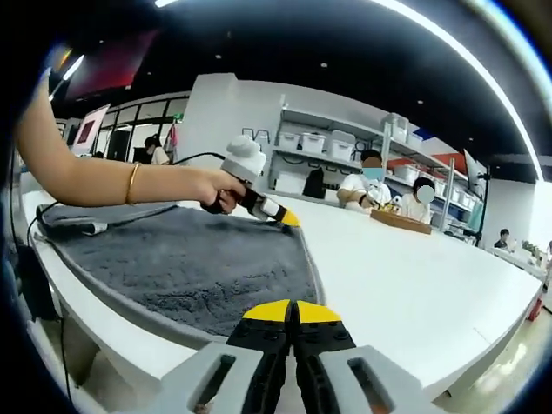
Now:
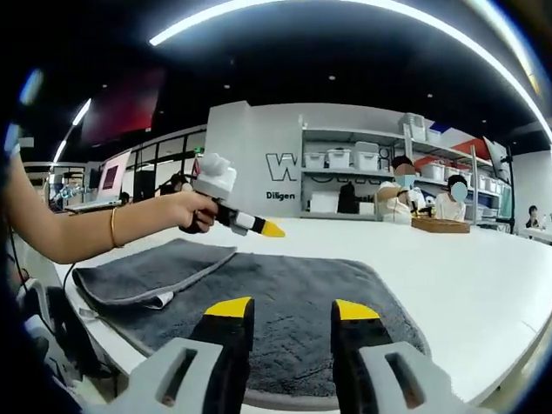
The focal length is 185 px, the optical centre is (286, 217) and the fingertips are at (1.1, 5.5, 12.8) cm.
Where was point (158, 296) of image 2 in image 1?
[94, 223]
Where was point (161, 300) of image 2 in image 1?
[95, 228]
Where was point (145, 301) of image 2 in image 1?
[82, 226]
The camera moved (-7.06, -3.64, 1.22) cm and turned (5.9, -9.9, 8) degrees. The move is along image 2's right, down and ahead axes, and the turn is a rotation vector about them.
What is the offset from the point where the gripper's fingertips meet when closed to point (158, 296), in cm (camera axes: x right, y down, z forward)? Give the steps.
Match in image 1: (94, 223)
Lens distortion: too large to triangulate
Depth by eye ≈ 17.0 cm
Right of the camera ≈ -15.5 cm
Down from the camera ≈ 9.6 cm
Offset = (right, down, depth) - fingertips = (-15.5, 9.6, 17.0) - (1.1, 5.5, 12.8) = (-16.6, 4.1, 4.2) cm
If I closed now, would that point be between the fingertips? no
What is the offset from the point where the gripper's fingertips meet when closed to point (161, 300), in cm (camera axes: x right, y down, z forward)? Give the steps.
Match in image 1: (95, 228)
Lens distortion: too large to triangulate
Depth by eye ≈ 16.8 cm
Right of the camera ≈ -15.0 cm
Down from the camera ≈ 10.0 cm
Offset = (right, down, depth) - fingertips = (-15.0, 10.0, 16.8) - (1.1, 5.5, 12.8) = (-16.1, 4.5, 4.0) cm
If I closed now, would that point be between the fingertips? no
